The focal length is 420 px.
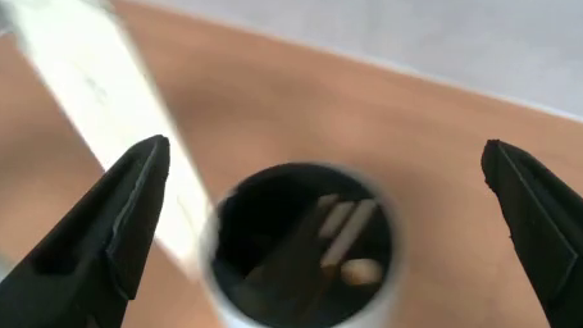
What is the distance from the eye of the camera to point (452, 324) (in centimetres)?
45.9

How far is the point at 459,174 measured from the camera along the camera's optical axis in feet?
1.939

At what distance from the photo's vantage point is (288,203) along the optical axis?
34.4 cm

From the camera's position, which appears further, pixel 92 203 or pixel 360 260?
pixel 360 260

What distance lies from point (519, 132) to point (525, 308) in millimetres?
288

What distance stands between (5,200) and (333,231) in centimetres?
57.1

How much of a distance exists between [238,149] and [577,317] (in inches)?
23.88

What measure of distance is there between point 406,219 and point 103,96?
449 millimetres

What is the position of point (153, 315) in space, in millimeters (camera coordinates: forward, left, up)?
(494, 162, -178)

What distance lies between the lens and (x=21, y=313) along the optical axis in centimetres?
6.6

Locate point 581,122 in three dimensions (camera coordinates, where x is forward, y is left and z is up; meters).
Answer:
(0.645, -0.457, 0.066)

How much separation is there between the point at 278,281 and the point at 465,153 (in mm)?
432

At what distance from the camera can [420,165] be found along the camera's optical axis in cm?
61.1

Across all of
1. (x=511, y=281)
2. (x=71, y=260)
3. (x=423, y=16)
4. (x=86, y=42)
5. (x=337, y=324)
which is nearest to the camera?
(x=71, y=260)

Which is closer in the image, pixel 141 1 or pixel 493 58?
pixel 493 58

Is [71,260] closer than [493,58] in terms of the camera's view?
Yes

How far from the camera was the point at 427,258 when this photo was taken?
0.515 m

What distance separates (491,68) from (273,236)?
52.8 cm

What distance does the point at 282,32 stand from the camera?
2.816 ft

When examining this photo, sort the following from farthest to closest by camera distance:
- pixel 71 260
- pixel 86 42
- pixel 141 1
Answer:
1. pixel 141 1
2. pixel 86 42
3. pixel 71 260

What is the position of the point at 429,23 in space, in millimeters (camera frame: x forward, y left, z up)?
(674, -226, 229)

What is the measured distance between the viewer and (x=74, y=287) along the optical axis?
0.235 feet

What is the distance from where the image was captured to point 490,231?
53.1cm
